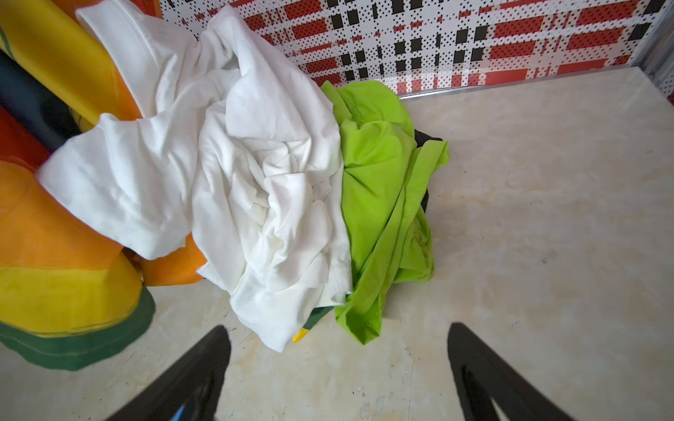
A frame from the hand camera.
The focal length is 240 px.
Input: Relative move from jaws to the lime-green cloth at column 389, row 168?
Output: 0.057 m right, 0.006 m up, 0.181 m forward
Input: Relative move from jaws to the white cloth at column 225, row 165?
Output: 0.098 m left, 0.023 m up, 0.142 m forward
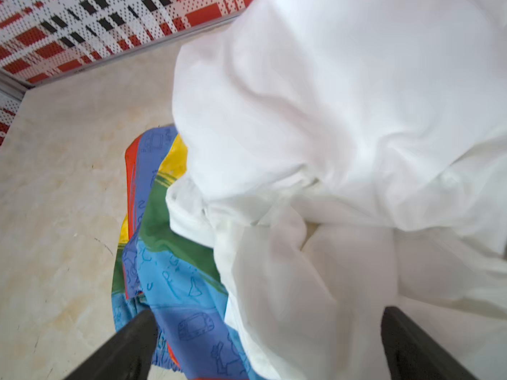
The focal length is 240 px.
Input: Relative move from jaws to the white cloth at column 343, row 112?
Output: 0.037 m right, 0.065 m up, 0.057 m forward
